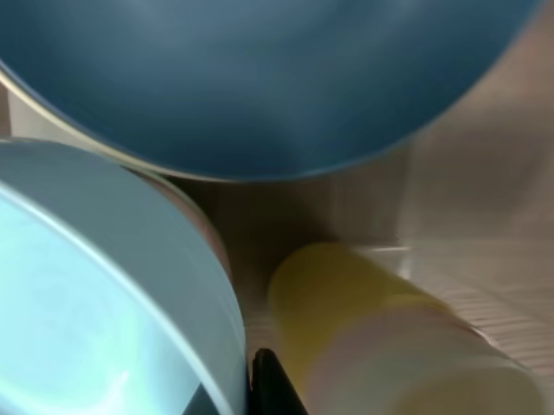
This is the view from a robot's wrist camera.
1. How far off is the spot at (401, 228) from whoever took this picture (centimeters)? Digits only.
26.7
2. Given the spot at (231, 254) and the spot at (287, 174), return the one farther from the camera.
spot at (231, 254)
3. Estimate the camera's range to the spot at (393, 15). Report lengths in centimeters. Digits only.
20.1
